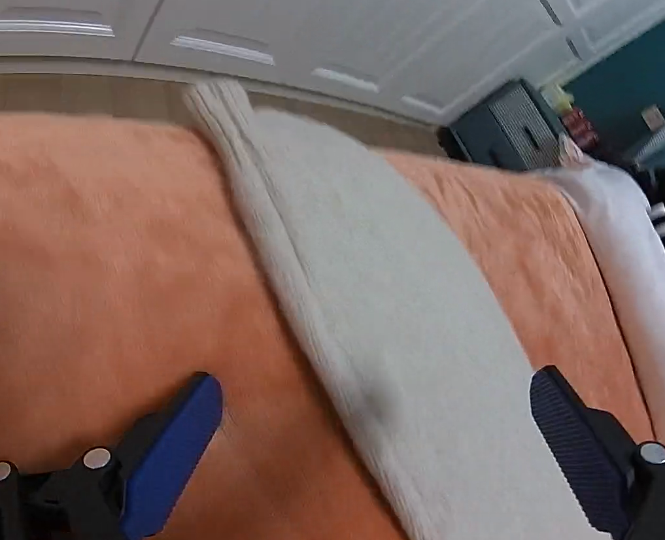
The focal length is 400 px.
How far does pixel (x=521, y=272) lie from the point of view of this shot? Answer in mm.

Roughly 295 mm from the viewpoint.

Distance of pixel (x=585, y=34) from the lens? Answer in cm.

Estimated at 104.5 cm.

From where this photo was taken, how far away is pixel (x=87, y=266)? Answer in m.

Looks like 0.103 m.

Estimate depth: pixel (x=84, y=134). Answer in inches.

It's roughly 4.8 in from the lens.

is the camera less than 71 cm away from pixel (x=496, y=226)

yep

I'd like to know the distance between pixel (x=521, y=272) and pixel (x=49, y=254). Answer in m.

About 0.304 m.

